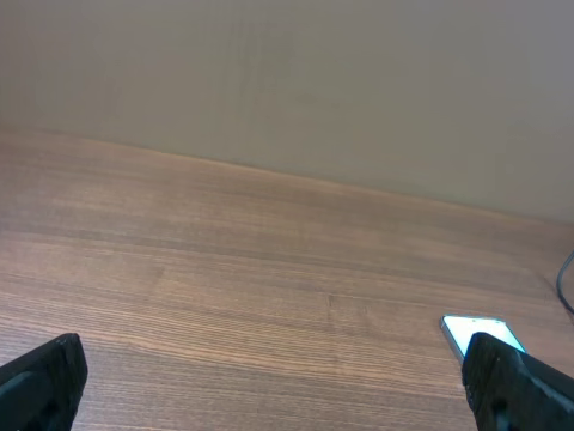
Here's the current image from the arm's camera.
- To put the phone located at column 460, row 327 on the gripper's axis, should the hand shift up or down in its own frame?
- Down
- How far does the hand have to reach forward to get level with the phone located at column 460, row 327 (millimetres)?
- About 218 mm
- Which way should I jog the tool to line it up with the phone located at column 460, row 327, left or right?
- Right
